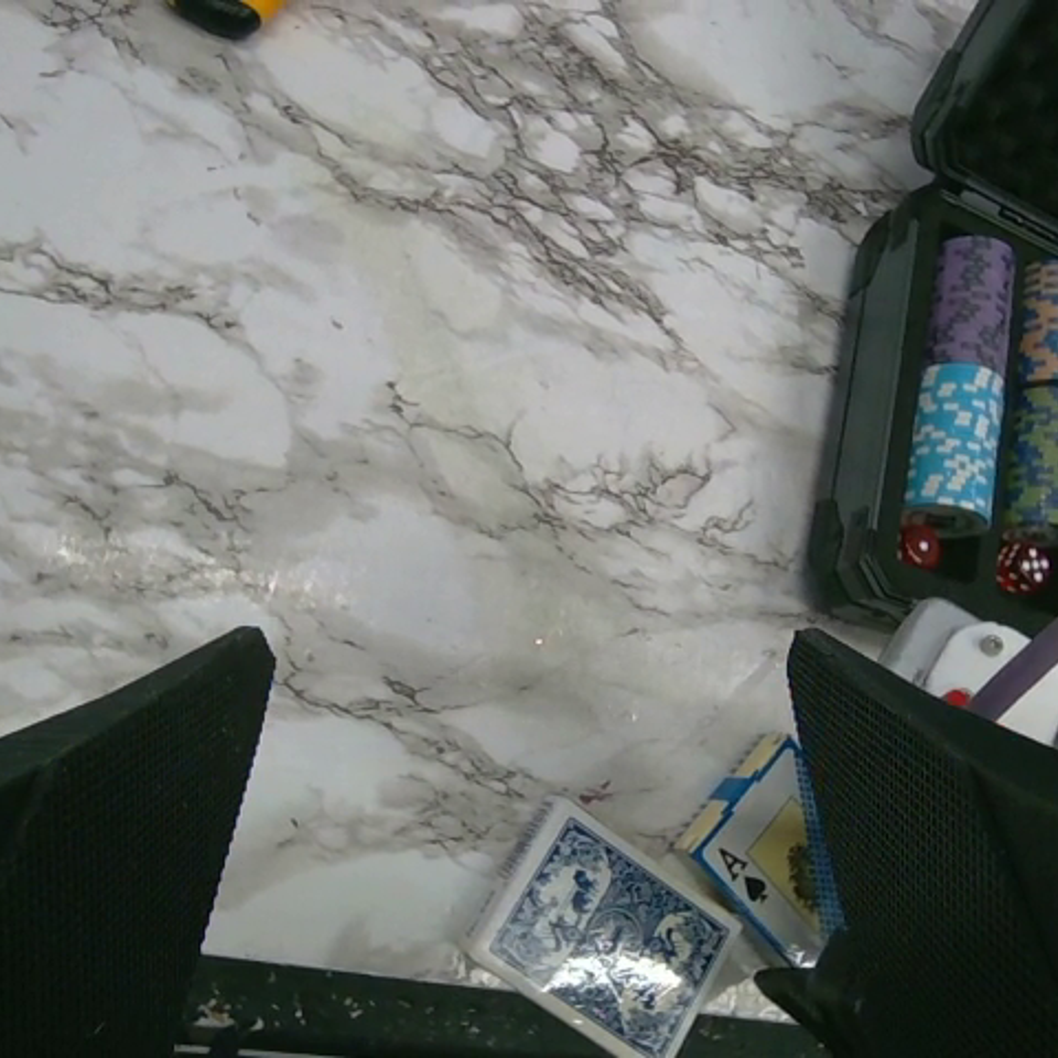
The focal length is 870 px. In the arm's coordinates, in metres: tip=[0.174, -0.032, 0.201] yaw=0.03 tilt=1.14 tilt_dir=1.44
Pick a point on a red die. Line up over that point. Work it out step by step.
Red die: at (1023, 567)
Going straight down, the gripper lands at: (379, 705)
Error right in the picture ≈ 0.274 m
Error up in the picture ≈ 0.061 m
Picture right, in the arm's axes = (cos(yaw), sin(yaw)) = (cos(0.03), sin(0.03)) = (1.000, 0.030)
Picture up, in the arm's axes = (-sin(yaw), cos(yaw)) = (-0.030, 1.000)
Move = error right × picture right + error up × picture up = 0.274 × (1.000, 0.030) + 0.061 × (-0.030, 1.000) = (0.272, 0.069) m
Goal = tip + move = (0.174, -0.032) + (0.272, 0.069) = (0.446, 0.037) m
Length of the move = √(0.272² + 0.069²) = 0.281 m
Already lined up (within 0.02 m)? 0.281 ≥ 0.02, so no
